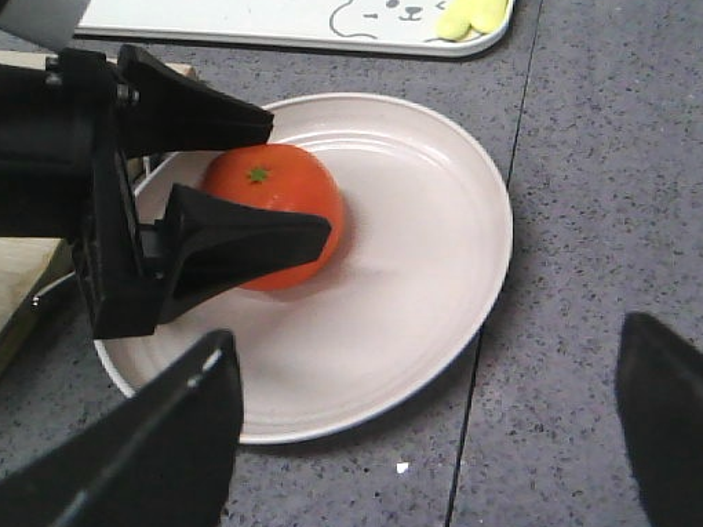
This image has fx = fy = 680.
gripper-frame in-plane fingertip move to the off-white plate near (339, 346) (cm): left: 4.1, then down: 10.2
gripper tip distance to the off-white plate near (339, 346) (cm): 19.5
